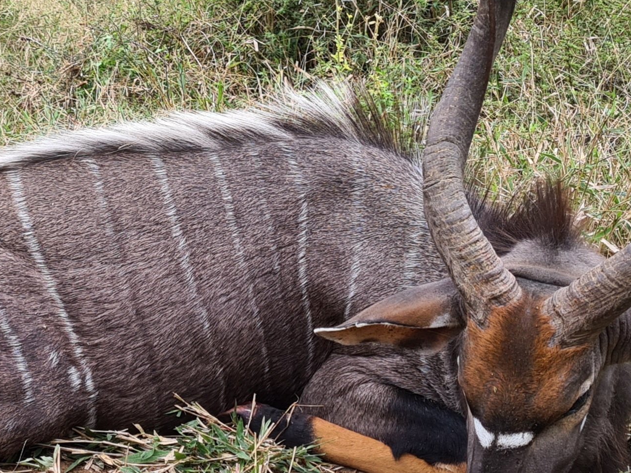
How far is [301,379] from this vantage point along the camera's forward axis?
130 inches

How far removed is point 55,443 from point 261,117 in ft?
3.94

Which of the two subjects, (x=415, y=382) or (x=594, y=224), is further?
(x=594, y=224)

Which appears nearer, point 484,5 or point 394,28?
point 484,5

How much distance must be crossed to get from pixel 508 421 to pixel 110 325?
1.21 metres

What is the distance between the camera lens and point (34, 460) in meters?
2.97

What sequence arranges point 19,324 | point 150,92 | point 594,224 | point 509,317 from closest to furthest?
point 509,317
point 19,324
point 594,224
point 150,92

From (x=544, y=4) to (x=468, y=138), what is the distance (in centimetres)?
304

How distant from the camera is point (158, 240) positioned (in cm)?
318

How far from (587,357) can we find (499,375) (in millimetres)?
200

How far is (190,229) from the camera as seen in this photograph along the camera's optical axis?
3.22m

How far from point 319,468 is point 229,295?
570mm

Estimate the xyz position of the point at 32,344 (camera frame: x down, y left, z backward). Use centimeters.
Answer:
(30, 78, -299)

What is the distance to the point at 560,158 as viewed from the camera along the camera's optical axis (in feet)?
13.9

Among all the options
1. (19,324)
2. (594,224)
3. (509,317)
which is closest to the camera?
(509,317)

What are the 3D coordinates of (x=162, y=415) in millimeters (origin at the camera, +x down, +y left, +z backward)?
(517, 444, -3160)

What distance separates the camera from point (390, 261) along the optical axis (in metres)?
3.17

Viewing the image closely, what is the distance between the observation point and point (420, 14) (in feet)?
17.9

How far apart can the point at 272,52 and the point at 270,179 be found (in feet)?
7.31

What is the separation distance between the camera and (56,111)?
477 cm

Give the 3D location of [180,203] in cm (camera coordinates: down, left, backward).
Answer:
(-10, 41, -325)

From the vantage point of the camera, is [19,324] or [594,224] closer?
[19,324]

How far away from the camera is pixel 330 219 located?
3.26 m
